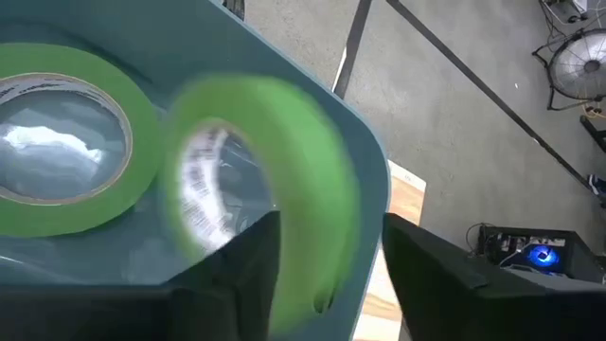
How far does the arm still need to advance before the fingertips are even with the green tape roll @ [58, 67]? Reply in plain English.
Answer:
11.0 cm ahead.
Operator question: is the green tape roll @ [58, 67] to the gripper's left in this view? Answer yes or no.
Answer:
Yes.
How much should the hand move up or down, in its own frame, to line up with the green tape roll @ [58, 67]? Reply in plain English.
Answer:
Shift 5.0 cm up to line up.
